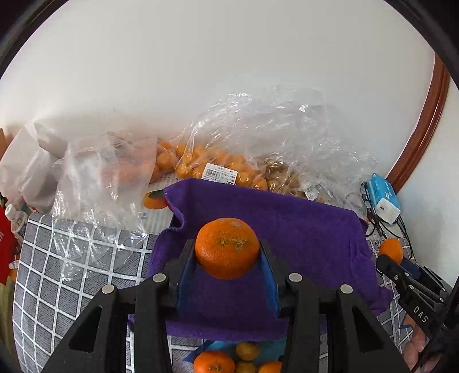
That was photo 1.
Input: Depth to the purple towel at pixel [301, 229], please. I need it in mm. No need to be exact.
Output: 275 millimetres
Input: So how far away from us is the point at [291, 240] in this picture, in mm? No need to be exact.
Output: 259 millimetres
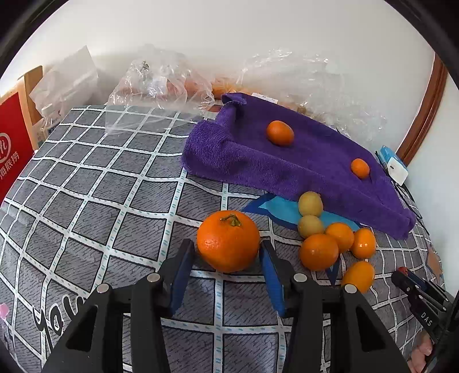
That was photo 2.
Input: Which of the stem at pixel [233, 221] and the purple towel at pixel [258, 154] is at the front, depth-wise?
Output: the stem
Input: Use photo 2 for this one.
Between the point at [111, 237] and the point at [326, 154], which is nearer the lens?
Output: the point at [111, 237]
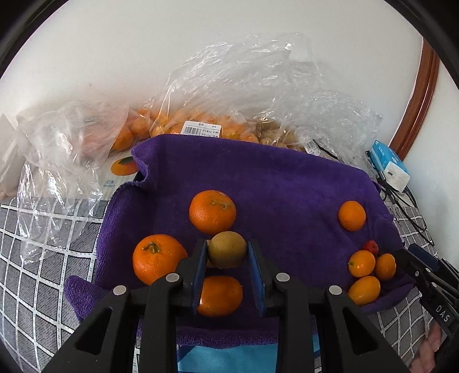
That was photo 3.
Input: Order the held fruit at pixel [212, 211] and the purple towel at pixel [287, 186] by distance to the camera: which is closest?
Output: the held fruit
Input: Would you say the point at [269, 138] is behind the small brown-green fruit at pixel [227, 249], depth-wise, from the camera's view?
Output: yep
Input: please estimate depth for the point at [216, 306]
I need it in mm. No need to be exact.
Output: 98 millimetres
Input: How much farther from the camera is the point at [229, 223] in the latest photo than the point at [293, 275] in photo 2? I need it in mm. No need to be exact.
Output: 76 millimetres
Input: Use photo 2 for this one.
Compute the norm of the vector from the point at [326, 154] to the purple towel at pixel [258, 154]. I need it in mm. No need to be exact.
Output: 192 millimetres
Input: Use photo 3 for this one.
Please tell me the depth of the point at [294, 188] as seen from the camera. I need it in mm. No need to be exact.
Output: 217 millimetres
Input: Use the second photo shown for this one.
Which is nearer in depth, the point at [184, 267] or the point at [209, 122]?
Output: the point at [184, 267]
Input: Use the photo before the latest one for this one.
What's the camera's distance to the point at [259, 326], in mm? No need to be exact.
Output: 92 millimetres
